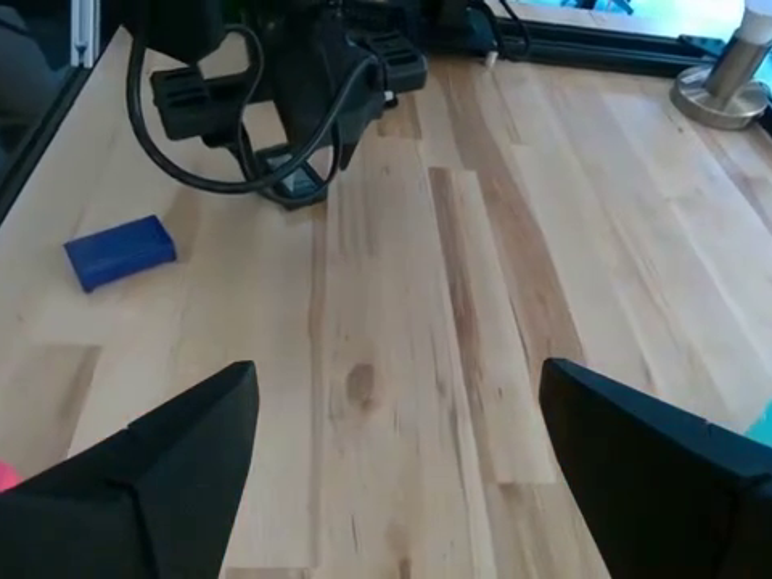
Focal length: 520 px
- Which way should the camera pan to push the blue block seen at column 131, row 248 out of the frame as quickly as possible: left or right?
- Right
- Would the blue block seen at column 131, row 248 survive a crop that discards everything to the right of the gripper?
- Yes
